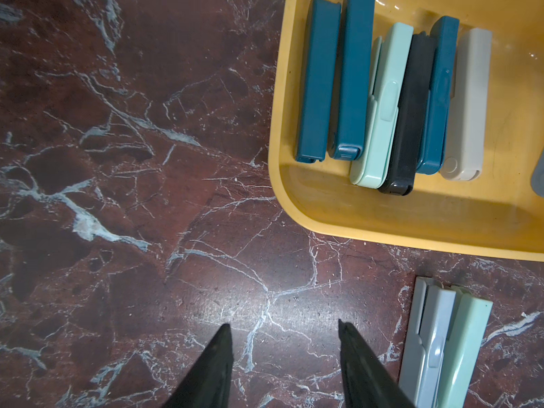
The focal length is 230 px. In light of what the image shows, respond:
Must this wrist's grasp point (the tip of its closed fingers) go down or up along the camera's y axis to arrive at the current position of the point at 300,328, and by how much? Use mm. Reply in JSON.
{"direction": "down", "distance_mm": 78}

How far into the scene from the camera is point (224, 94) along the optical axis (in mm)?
228

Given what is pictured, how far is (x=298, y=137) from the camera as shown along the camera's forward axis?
209 millimetres

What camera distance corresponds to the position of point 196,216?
0.758ft

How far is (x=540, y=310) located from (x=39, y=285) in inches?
23.23

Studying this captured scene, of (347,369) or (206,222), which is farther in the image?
(206,222)

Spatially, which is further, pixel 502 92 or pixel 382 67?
pixel 502 92

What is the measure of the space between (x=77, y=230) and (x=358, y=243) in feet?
0.911

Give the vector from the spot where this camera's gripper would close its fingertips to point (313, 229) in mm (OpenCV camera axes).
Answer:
(26, -32, 76)

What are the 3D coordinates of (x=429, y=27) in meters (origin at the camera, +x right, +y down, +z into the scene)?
(0.178, -0.185, 0.244)

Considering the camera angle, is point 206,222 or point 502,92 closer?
point 206,222

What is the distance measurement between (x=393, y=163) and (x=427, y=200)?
83mm

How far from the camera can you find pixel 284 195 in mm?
167

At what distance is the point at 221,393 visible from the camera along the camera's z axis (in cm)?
8.3

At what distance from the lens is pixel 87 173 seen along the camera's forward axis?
0.714 feet

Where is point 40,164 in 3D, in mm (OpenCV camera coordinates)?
(-202, -33, 213)

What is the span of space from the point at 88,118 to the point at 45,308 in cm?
16.5

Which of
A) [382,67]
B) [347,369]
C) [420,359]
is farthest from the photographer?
[420,359]

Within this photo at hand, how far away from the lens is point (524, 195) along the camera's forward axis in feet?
0.890

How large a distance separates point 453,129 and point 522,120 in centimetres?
13.8

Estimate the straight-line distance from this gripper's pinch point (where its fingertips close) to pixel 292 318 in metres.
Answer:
0.168

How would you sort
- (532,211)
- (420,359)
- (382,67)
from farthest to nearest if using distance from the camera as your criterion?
(532,211)
(420,359)
(382,67)

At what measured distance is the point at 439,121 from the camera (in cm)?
21.5

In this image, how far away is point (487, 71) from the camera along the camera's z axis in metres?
0.219

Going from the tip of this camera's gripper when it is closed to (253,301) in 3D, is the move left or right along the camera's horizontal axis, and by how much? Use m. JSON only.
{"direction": "left", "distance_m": 0.025}

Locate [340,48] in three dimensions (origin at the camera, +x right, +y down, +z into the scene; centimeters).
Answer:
(6.6, -13.8, 21.1)

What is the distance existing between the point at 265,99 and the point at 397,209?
18.3cm
